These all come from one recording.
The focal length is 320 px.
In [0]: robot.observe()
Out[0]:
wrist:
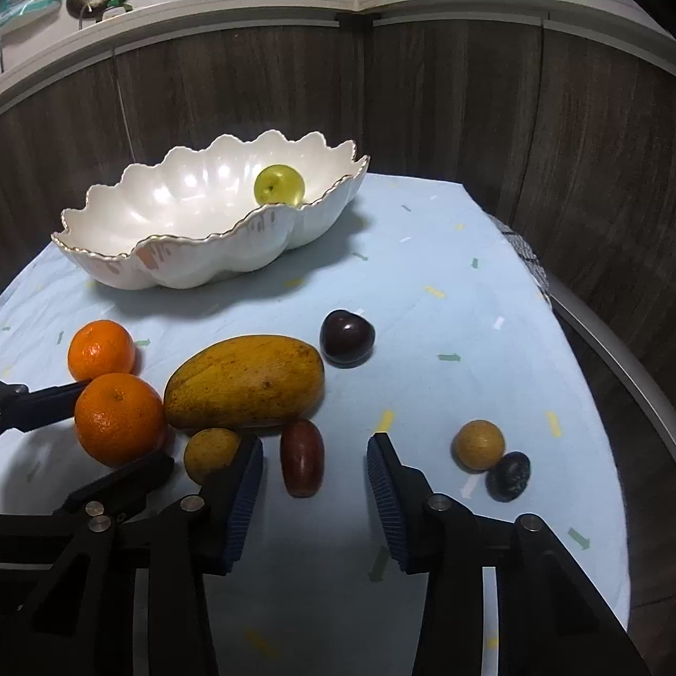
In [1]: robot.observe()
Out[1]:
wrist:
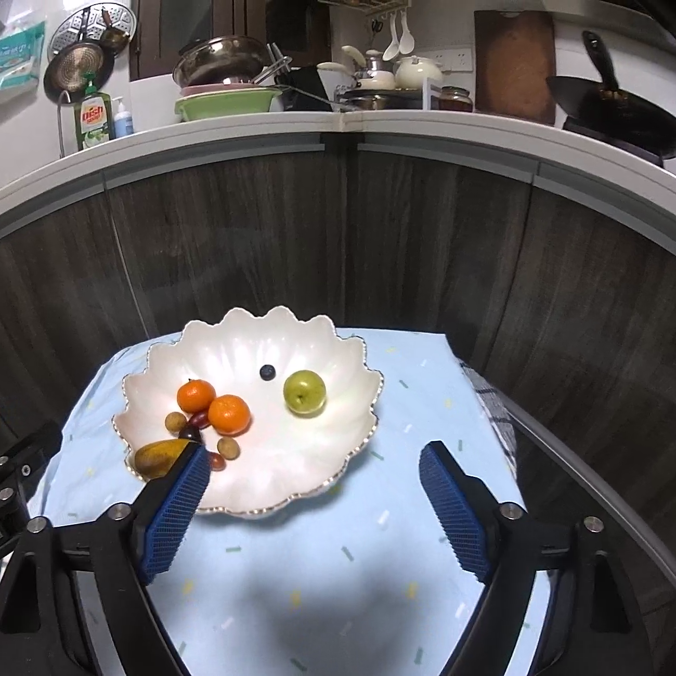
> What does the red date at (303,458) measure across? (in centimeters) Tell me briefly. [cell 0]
The real width of the red date at (303,458) is roughly 1.8 centimeters.
